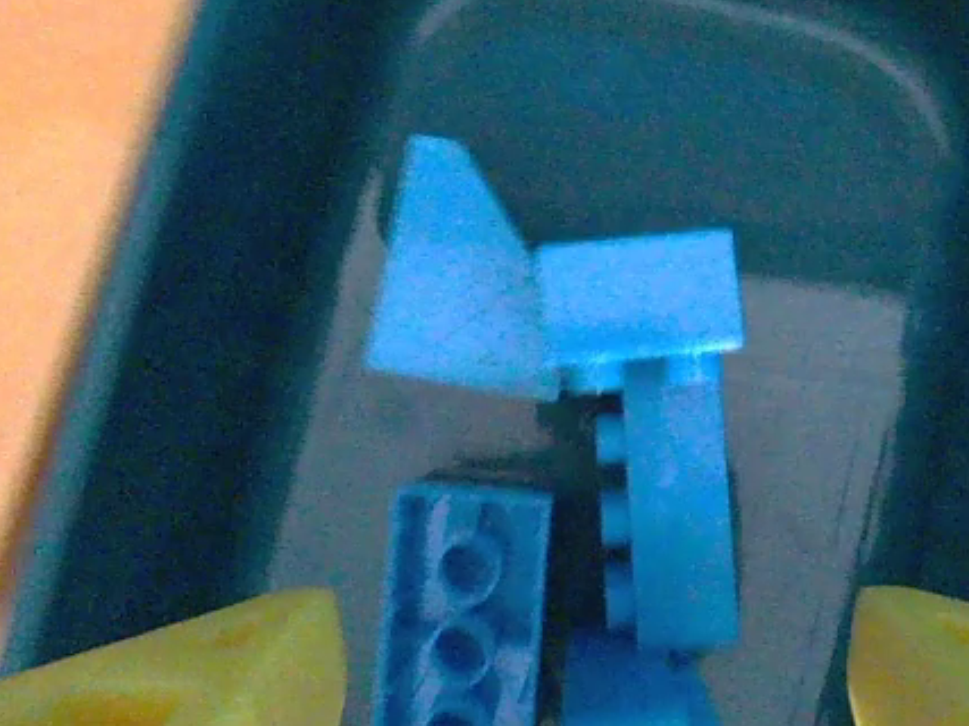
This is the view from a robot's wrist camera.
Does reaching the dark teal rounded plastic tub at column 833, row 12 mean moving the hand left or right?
right

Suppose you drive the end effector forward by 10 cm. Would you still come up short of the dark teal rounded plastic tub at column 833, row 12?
yes

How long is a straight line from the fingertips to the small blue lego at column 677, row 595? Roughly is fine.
around 8 cm

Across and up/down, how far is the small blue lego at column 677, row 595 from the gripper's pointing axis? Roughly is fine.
2 cm right, 5 cm down

